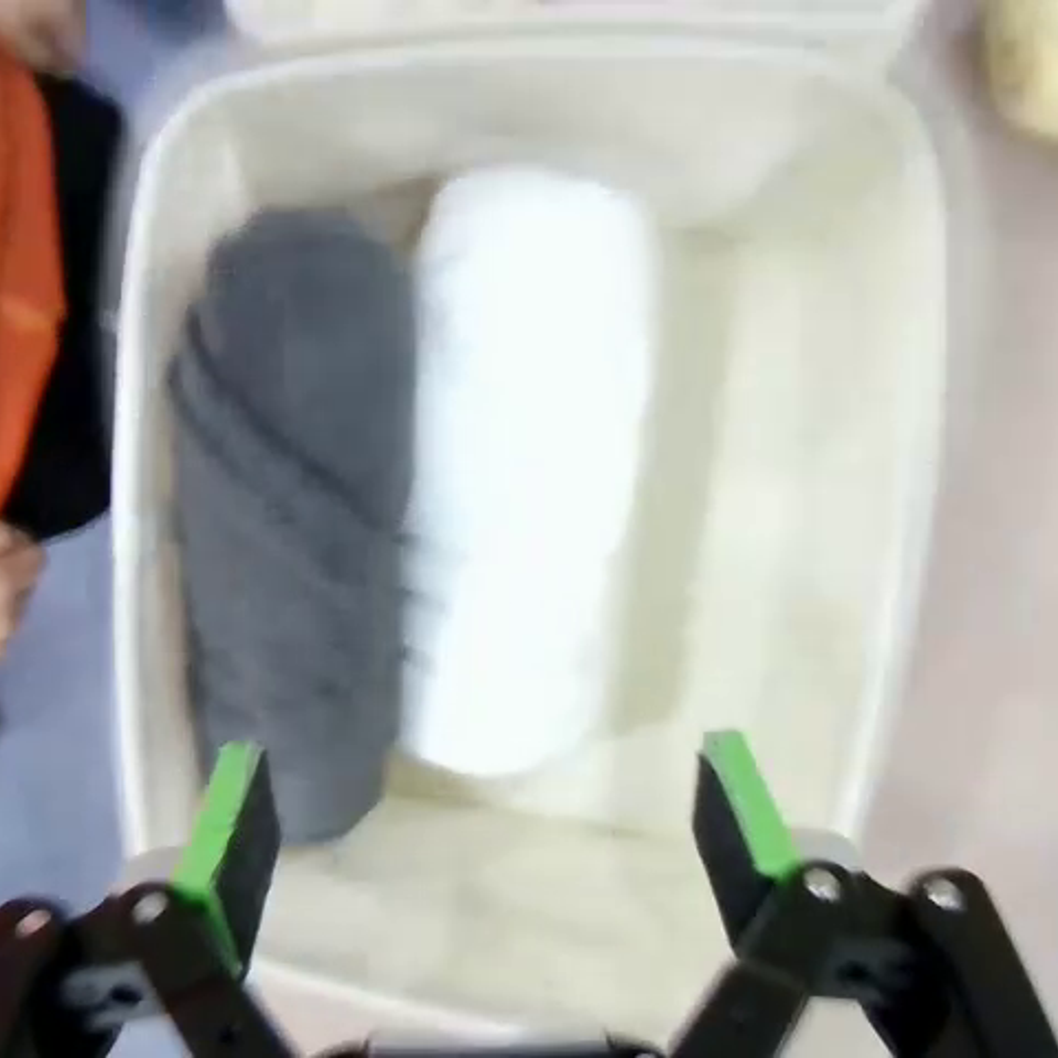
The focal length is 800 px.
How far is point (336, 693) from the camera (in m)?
0.255
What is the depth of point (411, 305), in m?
0.233
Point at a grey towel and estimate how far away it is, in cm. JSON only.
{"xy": [294, 364], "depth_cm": 21.9}
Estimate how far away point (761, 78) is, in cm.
16.6
